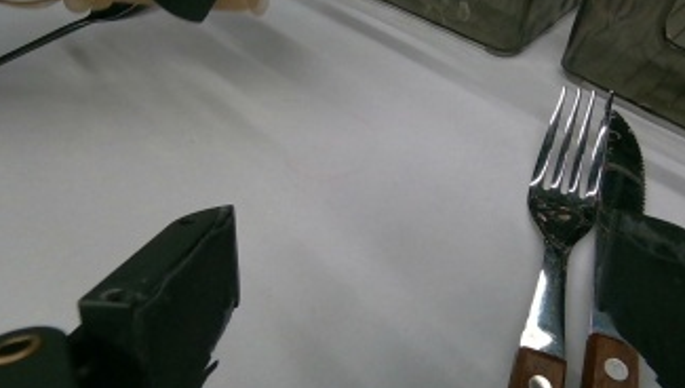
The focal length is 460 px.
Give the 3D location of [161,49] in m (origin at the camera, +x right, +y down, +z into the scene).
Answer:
(-0.096, -0.077, 0.252)

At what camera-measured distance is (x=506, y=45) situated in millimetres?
214

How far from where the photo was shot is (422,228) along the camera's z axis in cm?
16.1

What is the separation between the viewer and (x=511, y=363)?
0.128m

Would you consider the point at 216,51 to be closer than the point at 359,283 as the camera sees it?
No

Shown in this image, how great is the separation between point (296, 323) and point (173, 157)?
9.6 centimetres

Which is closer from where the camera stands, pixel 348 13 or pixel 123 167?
pixel 123 167

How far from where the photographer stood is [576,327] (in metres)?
0.132

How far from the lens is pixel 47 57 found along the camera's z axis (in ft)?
0.842

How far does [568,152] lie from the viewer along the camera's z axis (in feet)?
0.572

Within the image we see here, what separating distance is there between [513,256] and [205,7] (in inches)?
5.38

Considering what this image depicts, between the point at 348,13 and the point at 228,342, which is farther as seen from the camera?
the point at 348,13

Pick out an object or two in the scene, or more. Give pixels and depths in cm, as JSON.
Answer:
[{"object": "knife", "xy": [618, 169], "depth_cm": 16.4}, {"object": "fork", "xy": [563, 205], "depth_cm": 15.8}]

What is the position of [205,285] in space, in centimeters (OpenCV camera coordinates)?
(-2.3, 1.5, 7.7)

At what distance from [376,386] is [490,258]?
5.6cm

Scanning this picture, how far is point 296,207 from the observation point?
173 millimetres

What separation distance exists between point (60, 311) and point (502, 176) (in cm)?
16.1

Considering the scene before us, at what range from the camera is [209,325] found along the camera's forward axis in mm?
80
